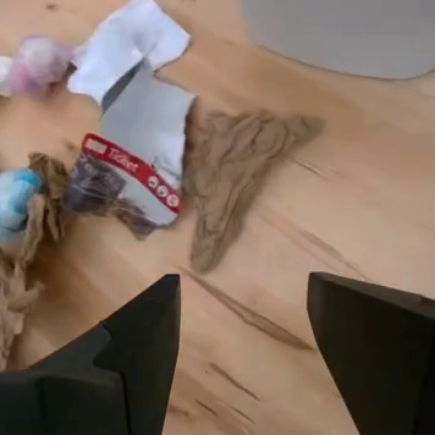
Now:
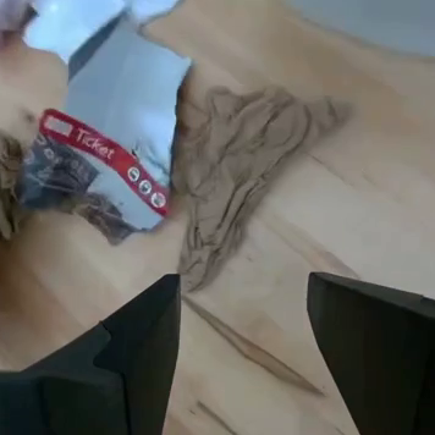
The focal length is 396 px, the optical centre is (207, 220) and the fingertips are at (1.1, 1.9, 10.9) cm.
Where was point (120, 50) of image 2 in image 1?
[140, 89]
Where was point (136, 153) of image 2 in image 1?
[154, 165]
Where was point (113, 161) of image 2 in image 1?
[136, 173]
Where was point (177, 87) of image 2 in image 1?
[185, 114]
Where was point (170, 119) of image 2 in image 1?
[180, 138]
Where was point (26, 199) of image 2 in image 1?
[71, 205]
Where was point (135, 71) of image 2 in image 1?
[151, 104]
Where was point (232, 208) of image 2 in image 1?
[230, 203]
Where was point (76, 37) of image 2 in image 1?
[106, 83]
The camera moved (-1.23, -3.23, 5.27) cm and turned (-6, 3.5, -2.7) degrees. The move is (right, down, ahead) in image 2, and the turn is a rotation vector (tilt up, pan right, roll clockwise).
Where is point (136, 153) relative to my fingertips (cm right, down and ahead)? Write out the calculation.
Match in image 1: (154, 165)
Lens distortion: small
Corrected for the turn = (154, 165) rotated by (6, -3.5, 2.7) degrees = (131, 118)
Disparity in y = 118 − 153 = -35 px
Pixels from centre = 118 − 220 = -102 px
Depth = (focal length × move down − pixels from centre × move ahead) ÷ disparity = (396 × (-3.23) − (-102) × 5.27) ÷ (-35) = (-1279.08 − (-537.54)) ÷ (-35) = -741.54 ÷ (-35) = 21.2 cm
Right of the camera = (x − centre x) × depth ÷ focal length = (136 − 207) × 21.2 ÷ 396 = -3.8 cm
Down from the camera = (y − centre y) × depth ÷ focal length = (153 − 220) × 21.2 ÷ 396 = -3.6 cm
From the fingertips = (right, down, depth) − fingertips = (-3.8, -3.6, 21.2) − (1.1, 1.9, 10.9) = (-4.9, -5.5, 10.3) cm
Between the fingers? no
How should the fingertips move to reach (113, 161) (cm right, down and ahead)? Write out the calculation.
Match in image 1: (136, 173)
Lens distortion: small
Corrected for the turn = (136, 173) rotated by (6, -3.5, 2.7) degrees = (113, 125)
Disparity in y = 125 − 161 = -36 px
Pixels from centre = 125 − 220 = -95 px
Depth = (focal length × move down − pixels from centre × move ahead) ÷ disparity = (396 × (-3.23) − (-95) × 5.27) ÷ (-36) = (-1279.08 − (-500.65)) ÷ (-36) = -778.43 ÷ (-36) = 21.6 cm
Right of the camera = (x − centre x) × depth ÷ focal length = (113 − 207) × 21.6 ÷ 396 = -5.1 cm
Down from the camera = (y − centre y) × depth ÷ focal length = (161 − 220) × 21.6 ÷ 396 = -3.2 cm
From the fingertips = (right, down, depth) − fingertips = (-5.1, -3.2, 21.6) − (1.1, 1.9, 10.9) = (-6.2, -5.1, 10.7) cm
Between the fingers? no
